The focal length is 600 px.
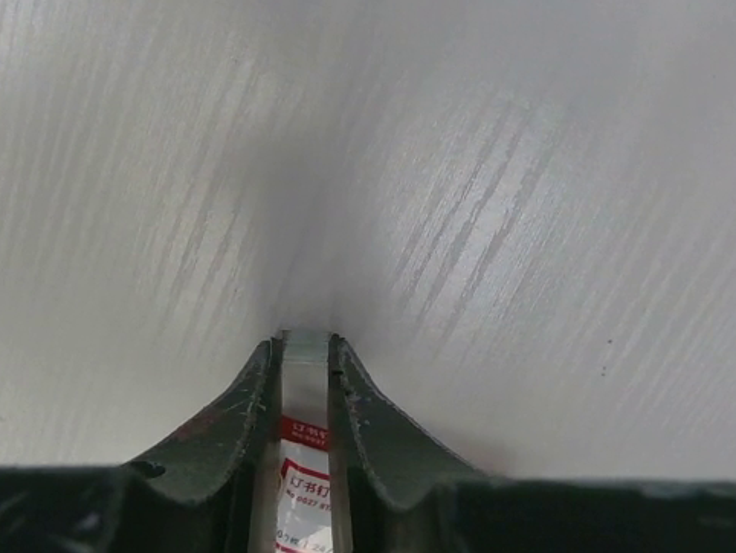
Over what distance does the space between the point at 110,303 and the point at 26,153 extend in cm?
3.9

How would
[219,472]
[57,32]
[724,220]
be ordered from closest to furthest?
1. [219,472]
2. [57,32]
3. [724,220]

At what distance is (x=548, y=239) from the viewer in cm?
14.2

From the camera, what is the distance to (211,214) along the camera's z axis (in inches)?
5.35

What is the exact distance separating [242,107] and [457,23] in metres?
0.049

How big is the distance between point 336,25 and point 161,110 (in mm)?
42

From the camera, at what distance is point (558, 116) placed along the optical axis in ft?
0.436

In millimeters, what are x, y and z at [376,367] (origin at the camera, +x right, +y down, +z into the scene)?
(2, 23, 151)

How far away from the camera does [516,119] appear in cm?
13.3

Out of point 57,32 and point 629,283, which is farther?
point 629,283

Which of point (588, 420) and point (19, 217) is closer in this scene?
point (19, 217)

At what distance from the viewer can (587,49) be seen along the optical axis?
0.129 m

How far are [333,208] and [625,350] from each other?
8.1 centimetres

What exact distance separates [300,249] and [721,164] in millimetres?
97

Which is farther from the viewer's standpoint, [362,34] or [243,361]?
[243,361]

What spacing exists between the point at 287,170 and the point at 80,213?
5.0cm

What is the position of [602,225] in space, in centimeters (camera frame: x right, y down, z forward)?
(5.4, -1.2, 14.2)

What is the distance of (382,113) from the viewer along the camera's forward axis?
13.1 centimetres

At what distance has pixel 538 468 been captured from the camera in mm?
164

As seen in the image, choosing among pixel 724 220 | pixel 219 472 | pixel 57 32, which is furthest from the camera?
pixel 724 220

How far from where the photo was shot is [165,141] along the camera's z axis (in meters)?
0.130

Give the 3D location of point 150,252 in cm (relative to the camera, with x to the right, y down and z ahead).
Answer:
(-5.2, -0.6, 13.8)

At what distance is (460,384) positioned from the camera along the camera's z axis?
155mm
